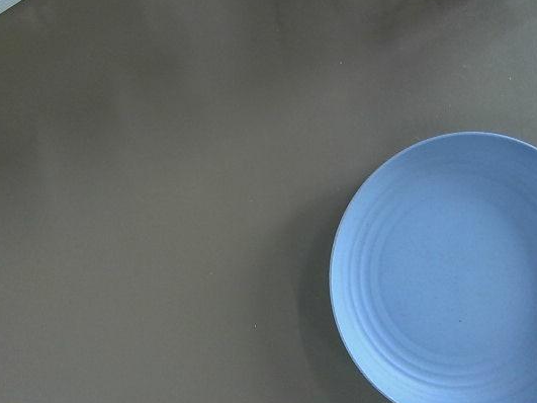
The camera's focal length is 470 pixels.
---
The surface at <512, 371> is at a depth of 38.2cm.
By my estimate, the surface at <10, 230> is 36.5cm from the camera.
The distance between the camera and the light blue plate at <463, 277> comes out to 38.7cm.
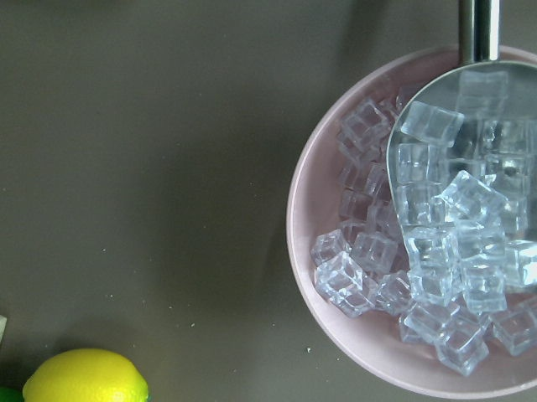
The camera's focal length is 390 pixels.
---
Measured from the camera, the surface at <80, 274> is 33.4cm away.
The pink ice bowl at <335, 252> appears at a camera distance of 26.1cm.
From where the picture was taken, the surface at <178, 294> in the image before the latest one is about 37.2cm away.
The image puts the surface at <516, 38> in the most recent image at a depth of 30.8cm.
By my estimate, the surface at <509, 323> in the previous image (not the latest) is 38.8cm from the camera.
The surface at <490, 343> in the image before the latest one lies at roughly 38.6cm from the camera.
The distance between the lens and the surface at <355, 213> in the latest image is 29.2cm.
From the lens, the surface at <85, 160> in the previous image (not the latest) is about 37.0cm away.
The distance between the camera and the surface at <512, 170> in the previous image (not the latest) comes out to 37.9cm.
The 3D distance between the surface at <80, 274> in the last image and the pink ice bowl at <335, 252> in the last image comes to 22.1cm.
